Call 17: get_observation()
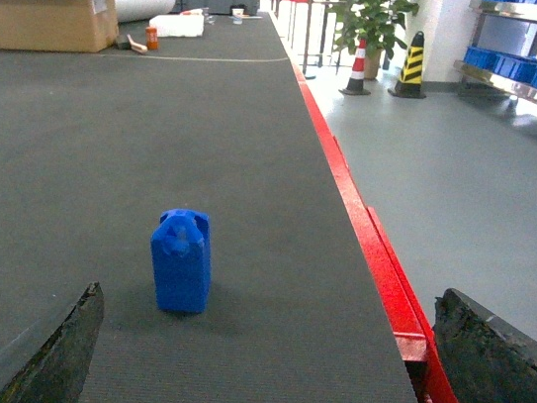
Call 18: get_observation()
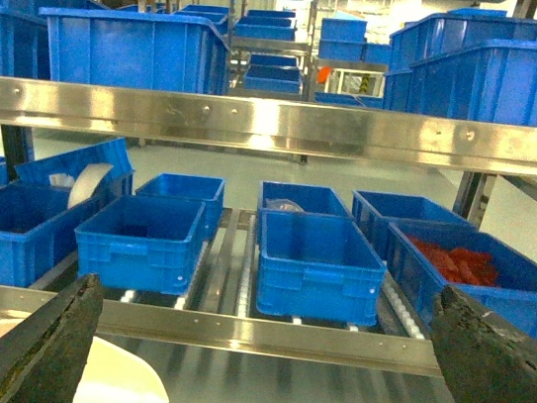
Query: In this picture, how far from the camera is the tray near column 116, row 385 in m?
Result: 0.321
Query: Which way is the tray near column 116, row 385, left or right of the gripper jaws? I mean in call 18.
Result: left
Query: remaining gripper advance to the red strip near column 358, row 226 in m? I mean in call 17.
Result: 0.332
